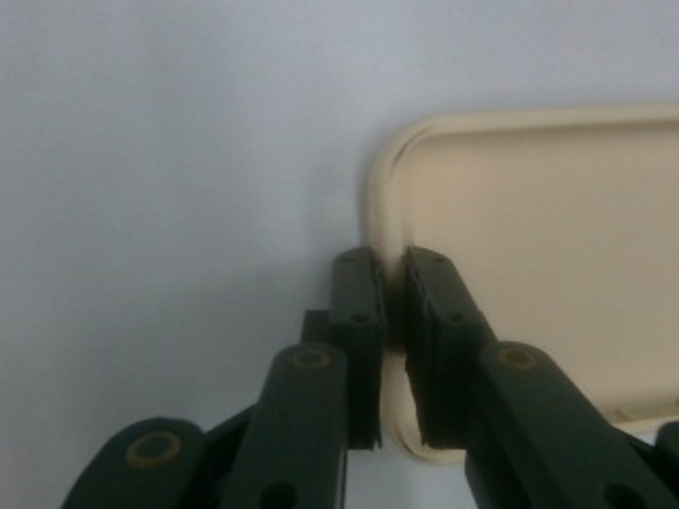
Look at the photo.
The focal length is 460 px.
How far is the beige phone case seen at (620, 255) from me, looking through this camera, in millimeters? Approx. 122 mm
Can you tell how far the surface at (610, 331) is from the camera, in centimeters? Approx. 11.4 cm
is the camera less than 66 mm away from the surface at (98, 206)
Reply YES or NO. NO
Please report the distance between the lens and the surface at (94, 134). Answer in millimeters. Approx. 97 mm
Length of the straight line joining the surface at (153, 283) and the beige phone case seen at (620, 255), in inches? Approx. 4.7 in
